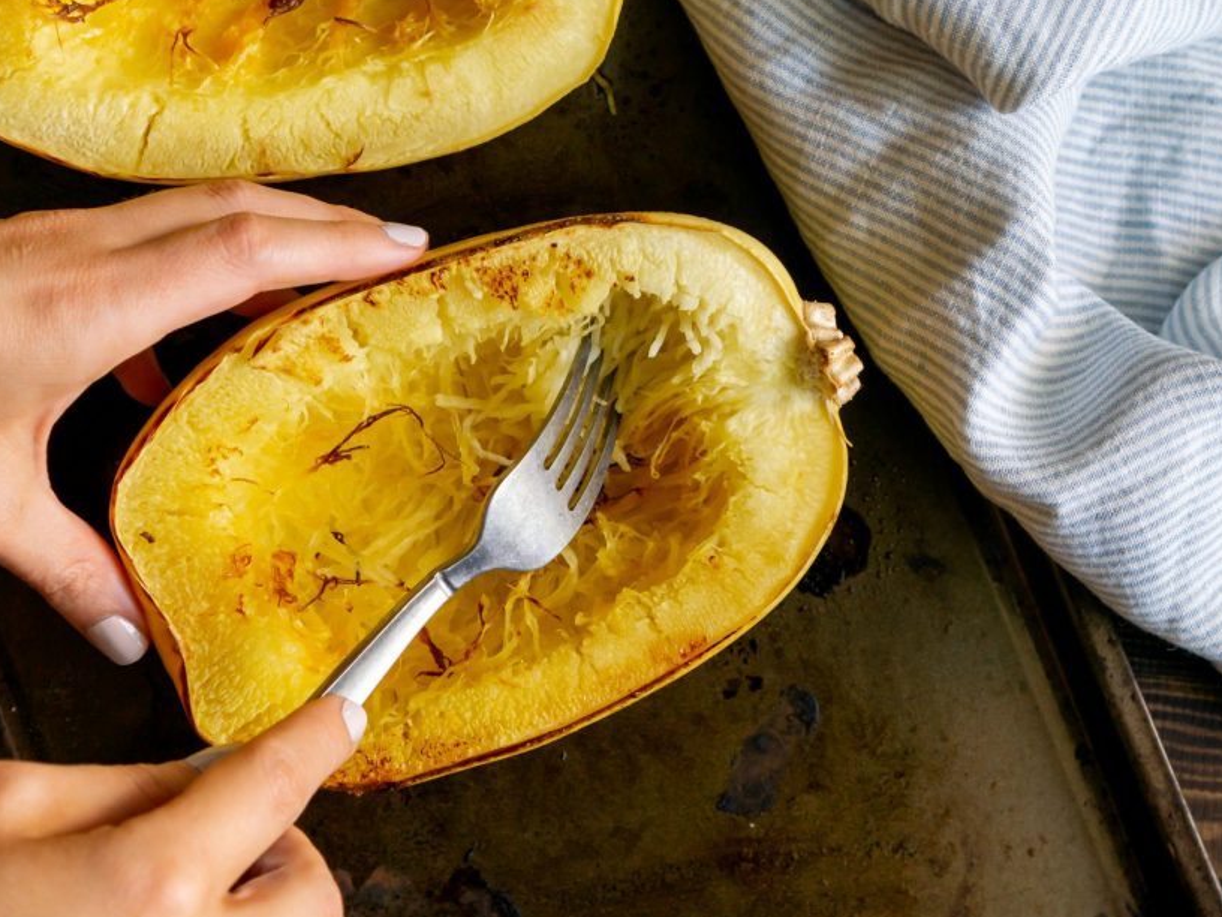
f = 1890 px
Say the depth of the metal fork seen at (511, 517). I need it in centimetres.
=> 51.5 centimetres
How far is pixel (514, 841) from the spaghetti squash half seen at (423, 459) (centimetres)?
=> 12.0 centimetres
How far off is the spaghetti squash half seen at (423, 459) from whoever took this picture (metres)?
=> 0.549 metres
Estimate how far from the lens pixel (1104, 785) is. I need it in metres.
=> 0.583 metres
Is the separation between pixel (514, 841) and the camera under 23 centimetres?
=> No
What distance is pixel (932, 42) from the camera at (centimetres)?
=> 53.5 centimetres
